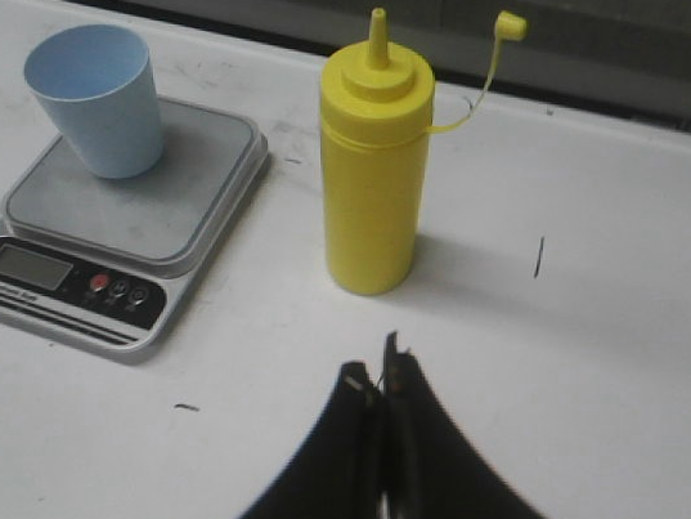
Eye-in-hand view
Determine the length of the cup. Measure in cm. Just the number. 9.8
distance camera the cup
Measure in cm. Just the number. 43.1
